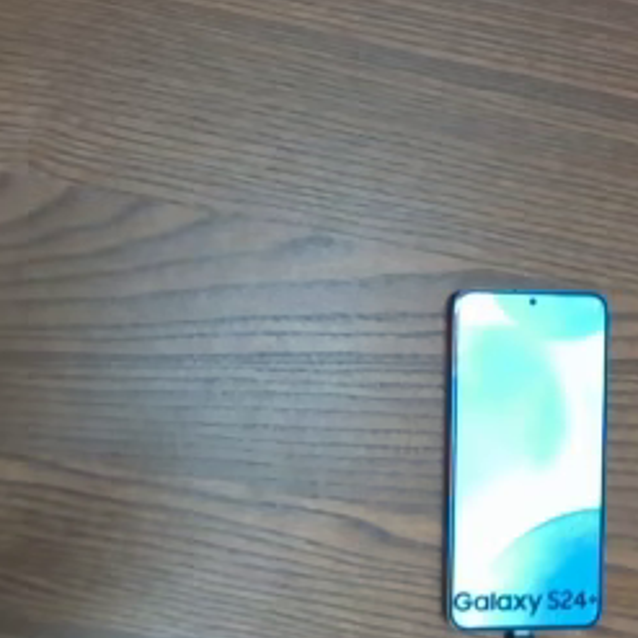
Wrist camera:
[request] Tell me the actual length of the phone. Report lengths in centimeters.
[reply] 15.7 centimeters
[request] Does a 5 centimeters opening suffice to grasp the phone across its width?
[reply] No
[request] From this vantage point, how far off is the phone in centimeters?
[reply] 38.6 centimeters
